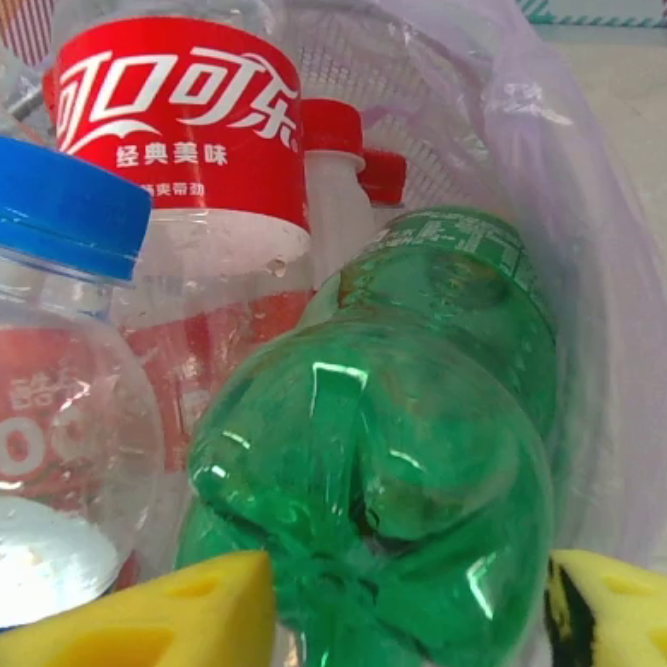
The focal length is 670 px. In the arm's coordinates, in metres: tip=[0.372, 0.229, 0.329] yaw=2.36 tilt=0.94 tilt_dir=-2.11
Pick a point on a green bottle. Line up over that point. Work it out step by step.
Green bottle: pixel (368, 450)
Spot straight below the gripper: (423, 589)
Gap right in the image ≈ -0.005 m
Gap up in the image ≈ 0.019 m
Image right, in the arm's axes = (cos(yaw), sin(yaw)) = (cos(2.36), sin(2.36)) = (-0.710, 0.704)
Image up, in the arm's axes = (-sin(yaw), cos(yaw)) = (-0.704, -0.710)
Move = gap right * image right + gap up * image up = -0.005 * (-0.710, 0.704) + 0.019 * (-0.704, -0.710) = (-0.010, -0.017) m
New position = tip + move = (0.372, 0.229) + (-0.010, -0.017) = (0.362, 0.212) m
Length of the move = sqrt((-0.010)^2 + (-0.017)^2) = 0.01972 m
Lined up before moving (within 0.02 m)? 0.01972 < 0.02, so yes
